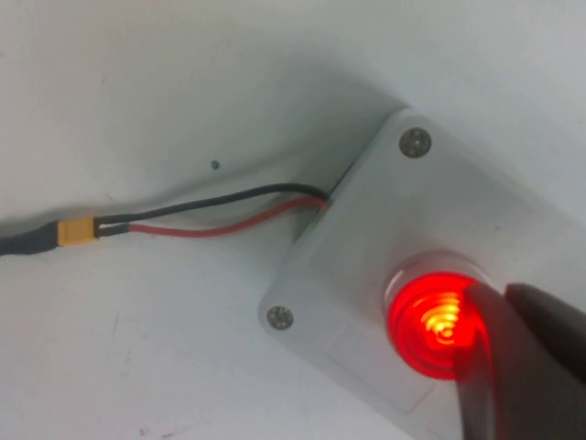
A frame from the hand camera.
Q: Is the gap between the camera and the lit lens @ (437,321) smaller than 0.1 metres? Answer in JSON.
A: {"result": false}
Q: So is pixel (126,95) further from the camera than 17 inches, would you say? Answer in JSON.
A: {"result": false}
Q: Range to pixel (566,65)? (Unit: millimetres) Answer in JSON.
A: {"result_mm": 188}
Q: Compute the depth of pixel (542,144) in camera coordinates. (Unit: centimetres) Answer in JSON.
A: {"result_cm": 19.4}
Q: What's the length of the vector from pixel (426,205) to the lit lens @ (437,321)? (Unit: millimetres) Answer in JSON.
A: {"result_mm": 42}
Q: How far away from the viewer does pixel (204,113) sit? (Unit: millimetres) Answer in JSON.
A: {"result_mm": 212}
